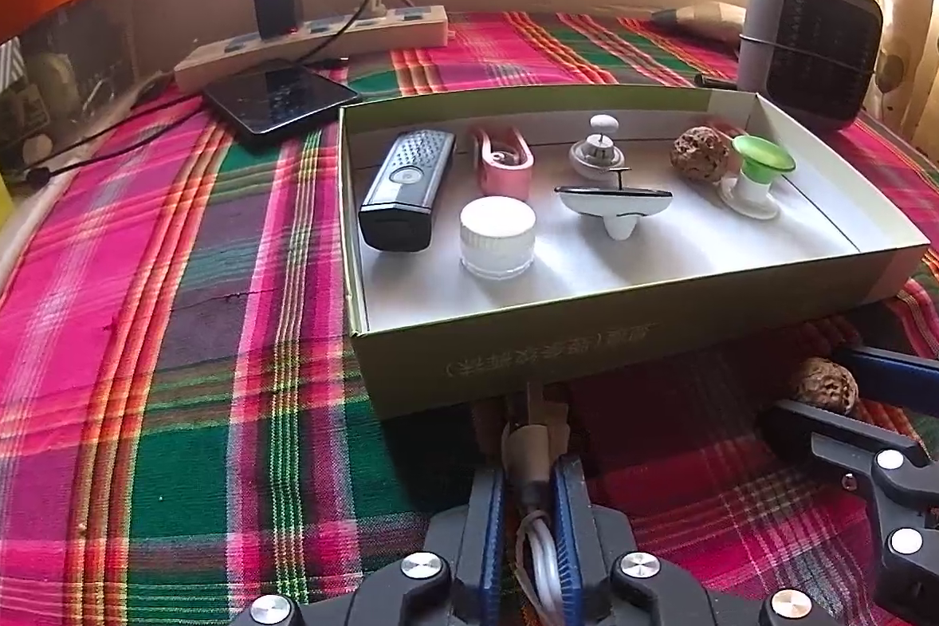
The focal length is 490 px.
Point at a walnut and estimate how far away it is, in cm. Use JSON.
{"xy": [821, 383], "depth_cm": 12.9}
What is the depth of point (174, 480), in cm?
11.7
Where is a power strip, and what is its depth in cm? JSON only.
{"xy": [405, 28], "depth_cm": 34.5}
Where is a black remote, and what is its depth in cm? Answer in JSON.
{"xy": [396, 214], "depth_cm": 16.4}
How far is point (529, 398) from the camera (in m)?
0.135
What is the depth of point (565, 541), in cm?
8.7
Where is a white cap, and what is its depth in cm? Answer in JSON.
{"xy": [497, 226], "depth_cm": 16.5}
